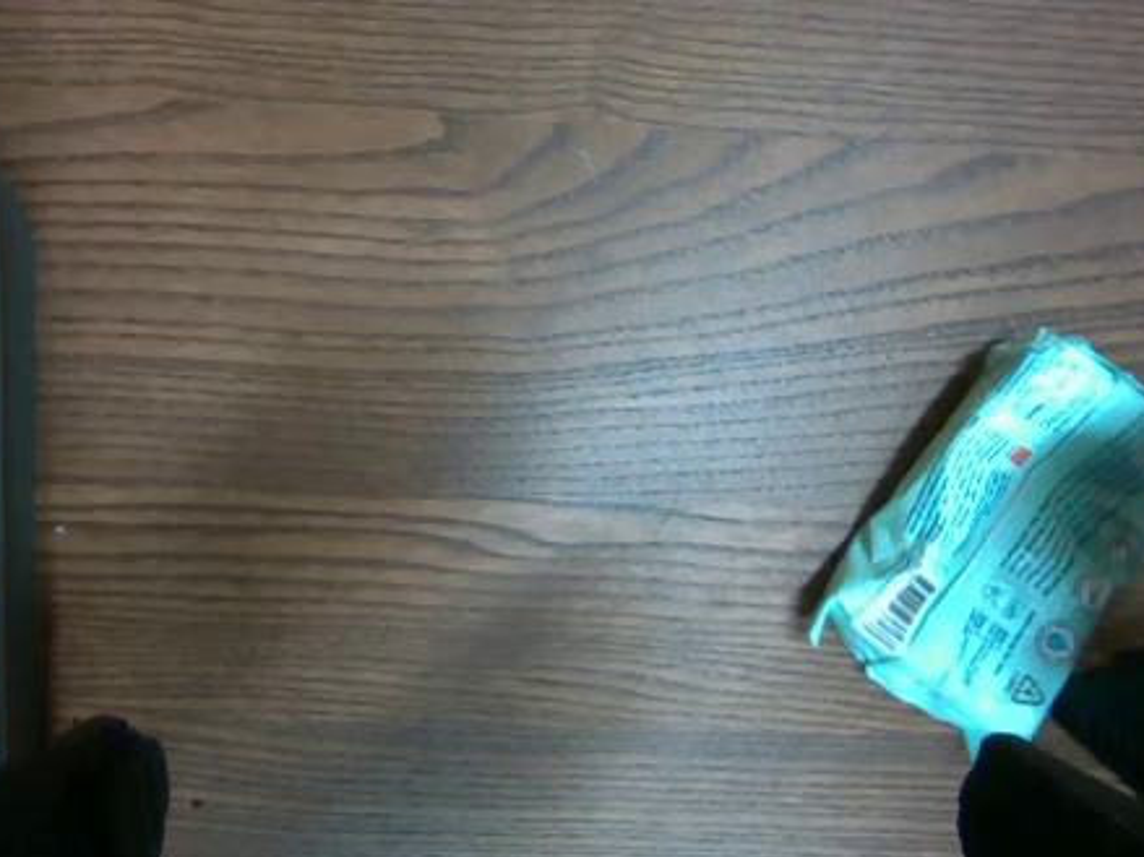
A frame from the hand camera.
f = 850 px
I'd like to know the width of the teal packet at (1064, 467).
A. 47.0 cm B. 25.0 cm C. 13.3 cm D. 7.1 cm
D. 7.1 cm

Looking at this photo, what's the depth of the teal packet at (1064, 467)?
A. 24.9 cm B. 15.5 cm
A. 24.9 cm

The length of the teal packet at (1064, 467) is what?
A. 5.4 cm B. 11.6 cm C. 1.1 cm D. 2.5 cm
B. 11.6 cm

